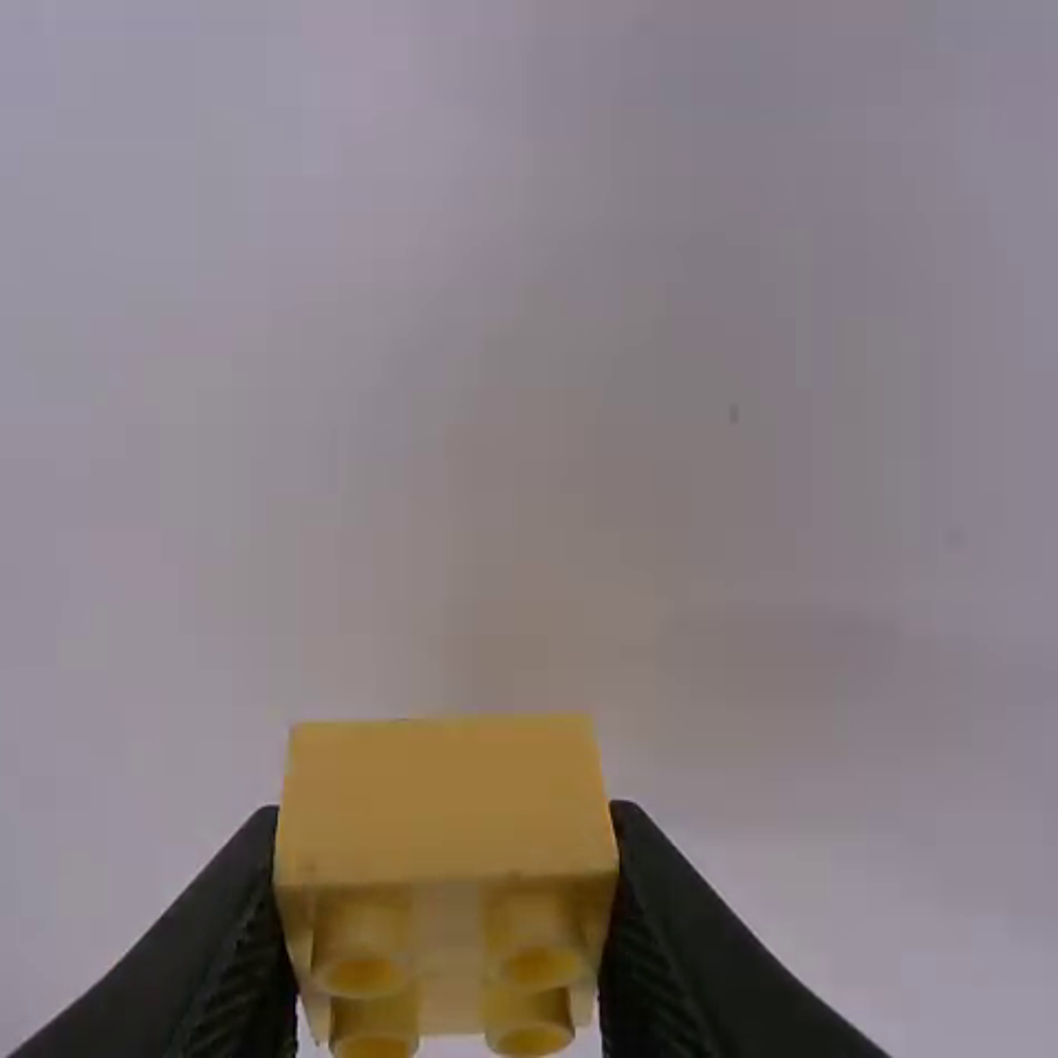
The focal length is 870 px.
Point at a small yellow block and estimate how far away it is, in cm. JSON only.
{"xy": [450, 860], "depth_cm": 7.8}
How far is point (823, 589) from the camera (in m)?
0.13
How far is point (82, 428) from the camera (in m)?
0.13
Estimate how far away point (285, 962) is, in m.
0.08
